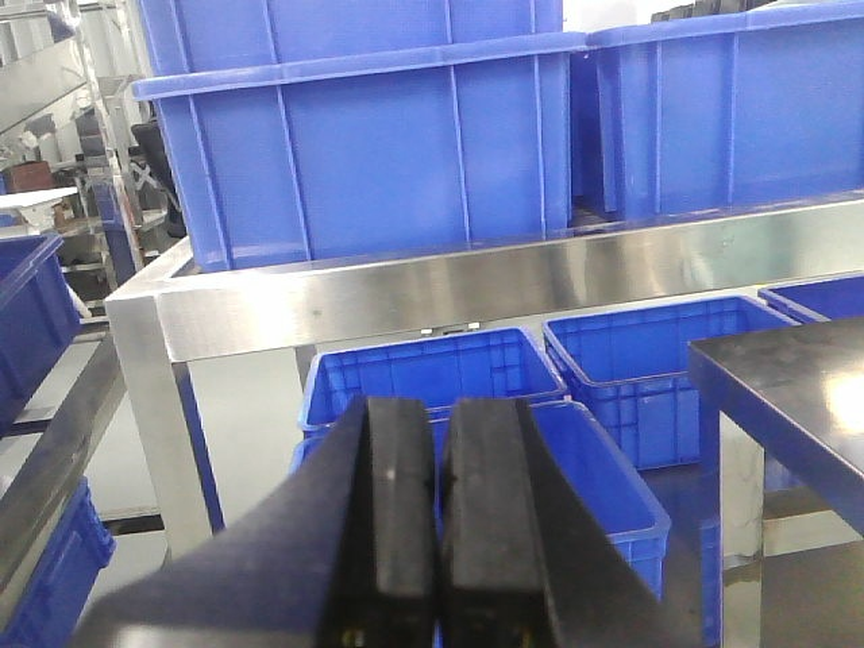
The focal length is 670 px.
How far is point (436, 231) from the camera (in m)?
0.563
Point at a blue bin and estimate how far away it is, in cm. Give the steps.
Location: (427, 147)
Endpoints: (176, 178), (568, 133)
Size in the image = √((568 - 176)² + (178 - 133)²) = 395 px
Physical size ≈ 32.1 cm
Distance = focal length × physical size / size in the image = 670 × 32.1 / 395 = 54.4 cm
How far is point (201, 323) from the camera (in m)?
0.516
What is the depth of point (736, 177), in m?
0.589
